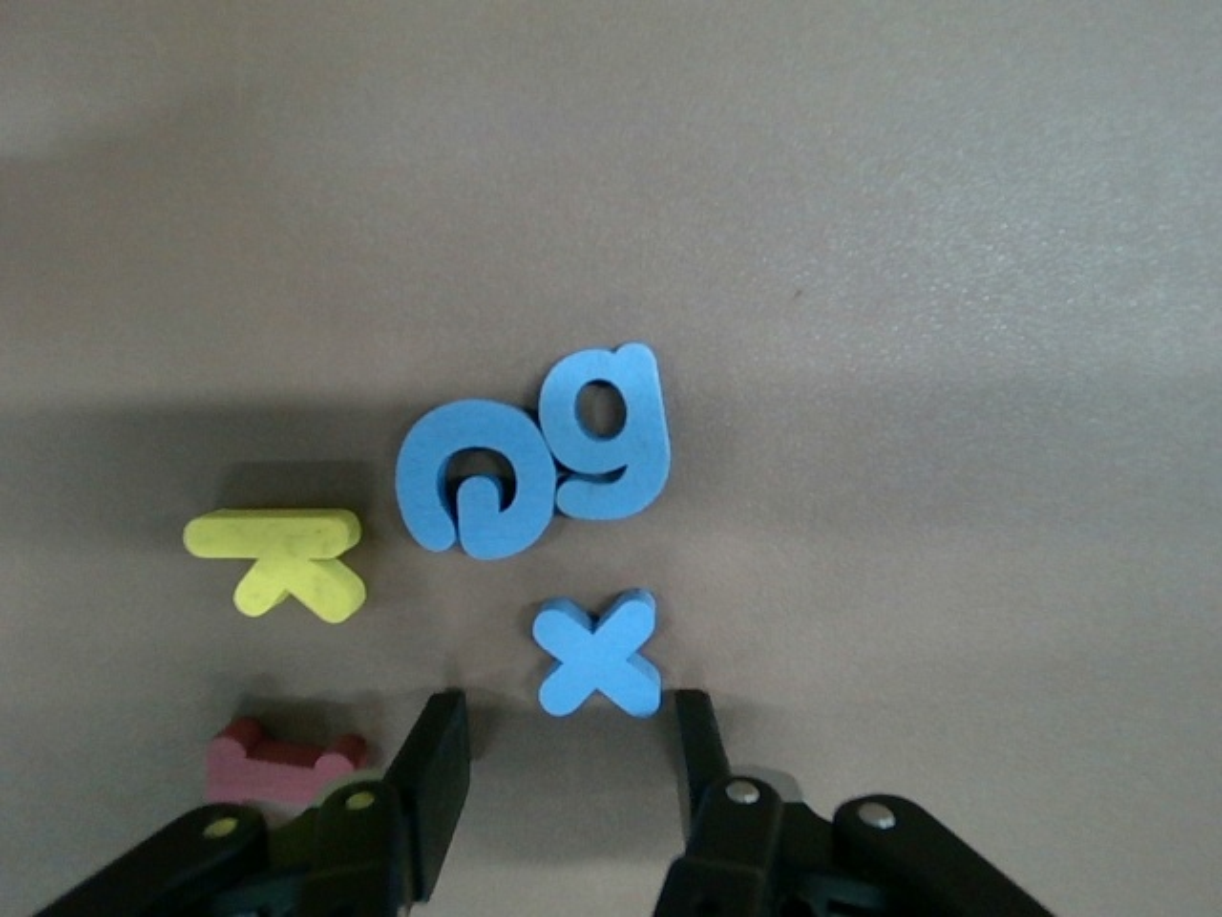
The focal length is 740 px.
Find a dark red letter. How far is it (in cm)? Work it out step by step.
Pixel: (281, 761)
Edges: (207, 758), (363, 762)
Apparent span = √((363 − 207)² + (762 − 758)²) = 156 px
True span ≈ 3.3 cm
Depth = focal length × true span / apparent span = 740 × 3.3 / 156 = 15.7 cm
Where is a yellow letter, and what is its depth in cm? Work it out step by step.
Pixel: (281, 560)
Edges: (274, 509), (274, 606)
Apparent span = 606 − 509 = 97 px
True span ≈ 2.0 cm
Depth = focal length × true span / apparent span = 740 × 2.0 / 97 = 15.3 cm
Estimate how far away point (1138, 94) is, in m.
0.135
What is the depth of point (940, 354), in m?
0.143
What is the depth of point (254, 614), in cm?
15.0
